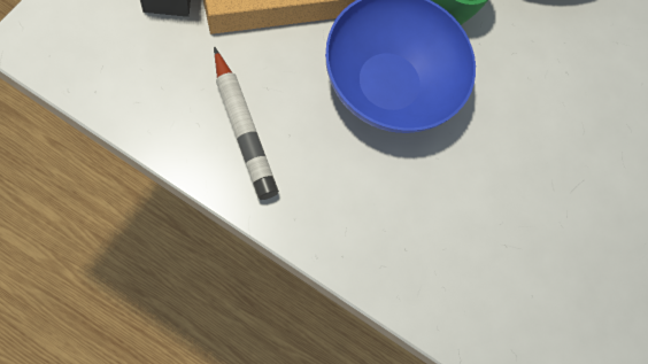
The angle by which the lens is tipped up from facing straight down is 20 degrees.
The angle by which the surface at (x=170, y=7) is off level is 90 degrees.
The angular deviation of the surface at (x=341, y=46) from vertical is 43 degrees.
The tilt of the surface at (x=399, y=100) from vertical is 90 degrees.
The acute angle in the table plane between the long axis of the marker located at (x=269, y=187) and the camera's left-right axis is 69 degrees.
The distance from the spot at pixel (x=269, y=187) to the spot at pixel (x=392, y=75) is 16.8 cm.
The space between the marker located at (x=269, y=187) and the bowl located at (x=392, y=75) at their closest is 7.6 cm.
